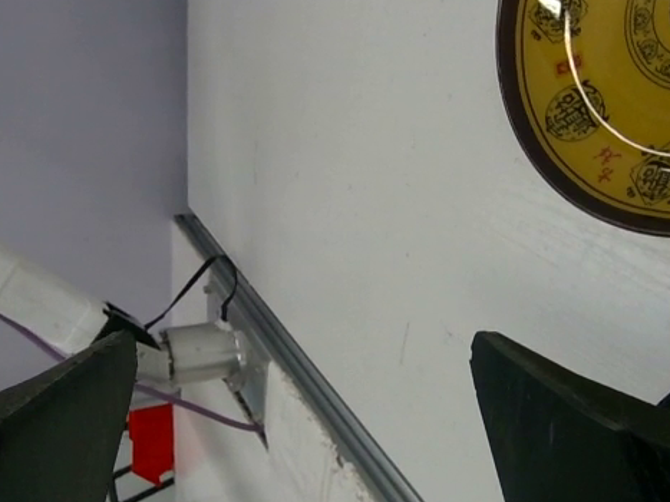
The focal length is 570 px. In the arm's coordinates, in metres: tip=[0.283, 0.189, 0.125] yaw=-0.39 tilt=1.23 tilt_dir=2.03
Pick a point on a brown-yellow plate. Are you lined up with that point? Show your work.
Brown-yellow plate: pixel (631, 6)
Going straight down, the gripper lands at: (637, 291)
Offset right in the image ≈ -0.009 m
Offset up in the image ≈ 0.101 m
Image right, in the arm's axes = (cos(yaw), sin(yaw)) = (cos(-0.39), sin(-0.39)) = (0.925, -0.380)
Image up, in the arm's axes = (-sin(yaw), cos(yaw)) = (0.380, 0.925)
Move = offset right · image right + offset up · image up = -0.009 · (0.925, -0.380) + 0.101 · (0.380, 0.925) = (0.030, 0.097) m
Goal = tip + move = (0.283, 0.189) + (0.030, 0.097) = (0.313, 0.286) m
Distance to move = √(0.030² + 0.097²) = 0.102 m
Lined up (within 0.02 m)? 0.102 ≥ 0.02, so no
